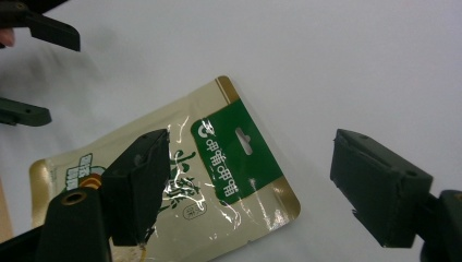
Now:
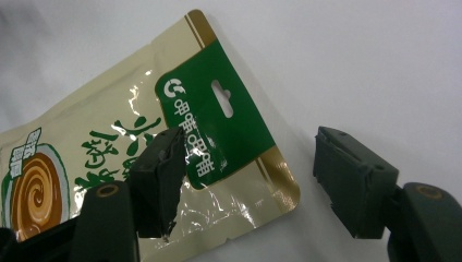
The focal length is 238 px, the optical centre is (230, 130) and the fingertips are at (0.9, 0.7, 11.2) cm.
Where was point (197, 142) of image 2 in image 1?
[225, 171]
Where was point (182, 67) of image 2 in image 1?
[212, 116]
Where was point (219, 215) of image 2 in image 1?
[240, 224]
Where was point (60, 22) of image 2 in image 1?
[110, 71]
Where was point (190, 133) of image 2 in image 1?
[219, 165]
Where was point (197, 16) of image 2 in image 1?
[225, 81]
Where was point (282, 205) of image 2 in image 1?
[288, 215]
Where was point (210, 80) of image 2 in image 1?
[234, 127]
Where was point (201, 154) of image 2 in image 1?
[227, 180]
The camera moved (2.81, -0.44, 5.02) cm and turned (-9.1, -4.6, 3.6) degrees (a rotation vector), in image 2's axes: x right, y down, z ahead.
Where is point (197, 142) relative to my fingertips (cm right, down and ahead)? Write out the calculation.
Match in image 1: (225, 171)
Lens distortion: small
Corrected for the turn = (225, 171) rotated by (9.1, 4.6, -3.6) degrees = (245, 132)
Shift in x = 245 − 197 = 48 px
Pixels from centre = 245 − 230 = 15 px
Depth = (focal length × move right − pixels from centre × move ahead) / shift = (238 × 2.81 − 15 × 5.02) / 48 = (668.78 − 75.3) / 48 = 593.48 / 48 = 12.4 cm
Right of the camera = (x − centre x) × depth / focal length = (197 − 230) × 12.4 / 238 = -1.7 cm
Down from the camera = (y − centre y) × depth / focal length = (142 − 130) × 12.4 / 238 = 0.6 cm
From the fingertips = (right, down, depth) − fingertips = (-1.7, 0.6, 12.4) − (0.9, 0.7, 11.2) = (-2.6, -0.1, 1.2) cm
Between the fingers? maybe
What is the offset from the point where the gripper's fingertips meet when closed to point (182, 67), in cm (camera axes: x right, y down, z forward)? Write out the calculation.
Match in image 1: (212, 116)
Lens distortion: small
Corrected for the turn = (212, 116) rotated by (9.1, 4.6, -3.6) degrees = (229, 78)
Shift in x = 229 − 182 = 47 px
Pixels from centre = 229 − 230 = -1 px
Depth = (focal length × move right − pixels from centre × move ahead) / shift = (238 × 2.81 − (-1) × 5.02) / 47 = (668.78 − (-5.02)) / 47 = 673.8 / 47 = 14.3 cm
Right of the camera = (x − centre x) × depth / focal length = (182 − 230) × 14.3 / 238 = -2.9 cm
Down from the camera = (y − centre y) × depth / focal length = (67 − 130) × 14.3 / 238 = -3.8 cm
From the fingertips = (right, down, depth) − fingertips = (-2.9, -3.8, 14.3) − (0.9, 0.7, 11.2) = (-3.8, -4.5, 3.1) cm
Between the fingers? no
